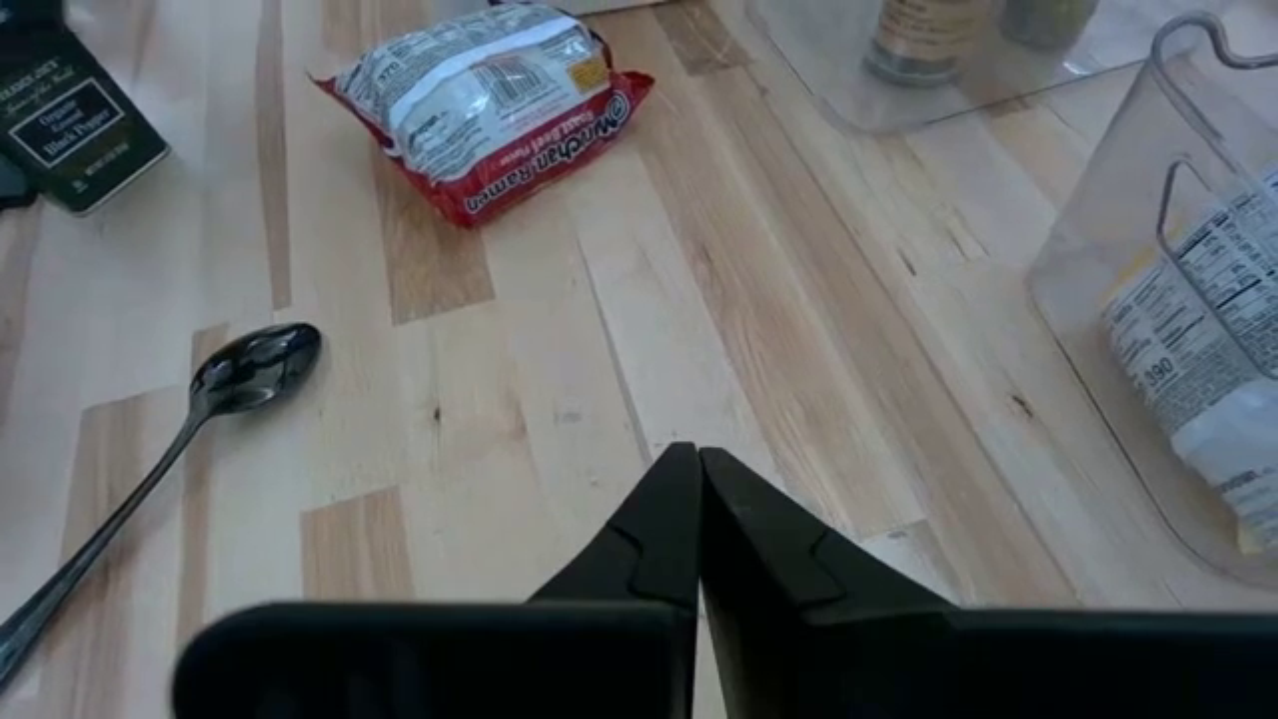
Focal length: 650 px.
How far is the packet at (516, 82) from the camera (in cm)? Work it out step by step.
Actual size ≈ 11.4 cm
Edges: (391, 157), (594, 37)
Size in pixels = √((594 - 391)² + (157 - 37)²) = 236 px
Distance = focal length × actual size / size in pixels = 650 × 11.4 / 236 = 31.4 cm
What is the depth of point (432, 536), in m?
0.237
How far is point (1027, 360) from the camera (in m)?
0.264
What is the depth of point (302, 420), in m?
0.262
